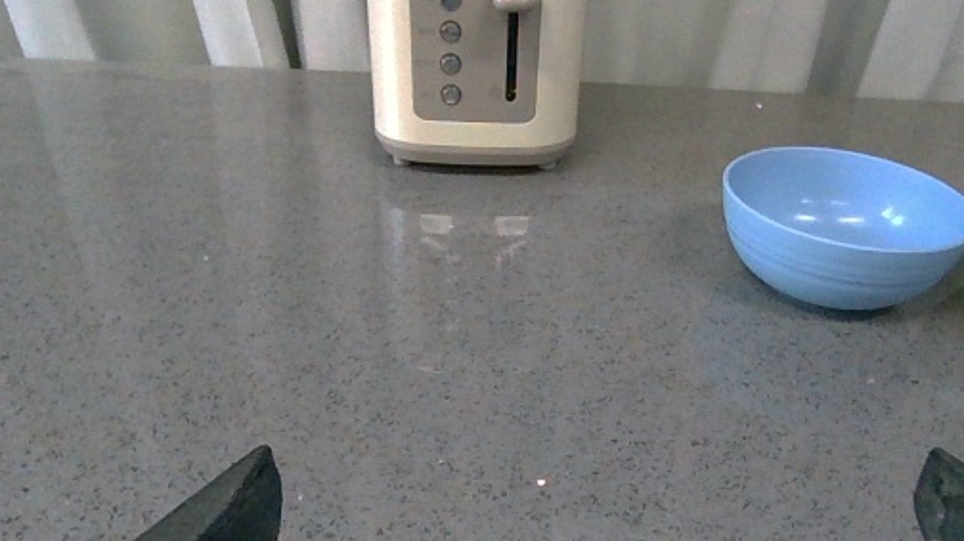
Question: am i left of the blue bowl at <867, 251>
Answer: yes

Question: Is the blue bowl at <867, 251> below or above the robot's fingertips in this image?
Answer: The blue bowl at <867, 251> appears above the robot's fingertips in the image.

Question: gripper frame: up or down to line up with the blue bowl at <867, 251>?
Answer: Move down.

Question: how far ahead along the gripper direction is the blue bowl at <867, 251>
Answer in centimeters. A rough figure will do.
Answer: Roughly 25 cm ahead of the tips.

